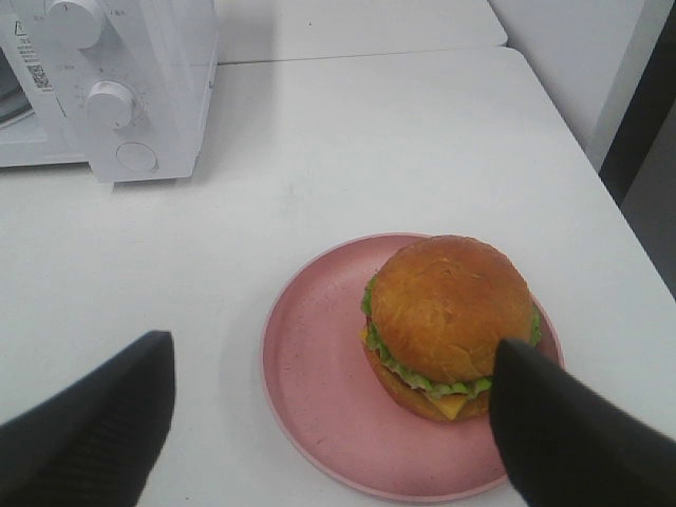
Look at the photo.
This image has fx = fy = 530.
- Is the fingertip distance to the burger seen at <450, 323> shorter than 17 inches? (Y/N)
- Y
